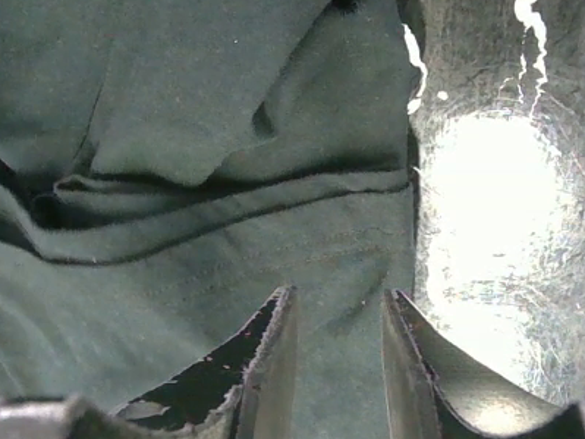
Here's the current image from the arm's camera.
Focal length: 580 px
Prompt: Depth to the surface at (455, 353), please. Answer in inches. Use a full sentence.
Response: The distance between the lens and the surface at (455, 353) is 4 in.

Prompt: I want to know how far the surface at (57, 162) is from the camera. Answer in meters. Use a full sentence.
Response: From the viewpoint of this photo, the surface at (57, 162) is 0.23 m away.

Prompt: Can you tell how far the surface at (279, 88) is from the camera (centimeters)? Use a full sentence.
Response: The range from the camera to the surface at (279, 88) is 18 cm.

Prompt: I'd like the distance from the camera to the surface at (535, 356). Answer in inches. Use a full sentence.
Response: The distance from the camera to the surface at (535, 356) is 9 in.

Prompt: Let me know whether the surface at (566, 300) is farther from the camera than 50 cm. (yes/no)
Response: no

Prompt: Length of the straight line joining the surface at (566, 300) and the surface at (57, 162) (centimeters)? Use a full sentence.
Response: The surface at (57, 162) lies at a distance from the surface at (566, 300) of about 20 cm.

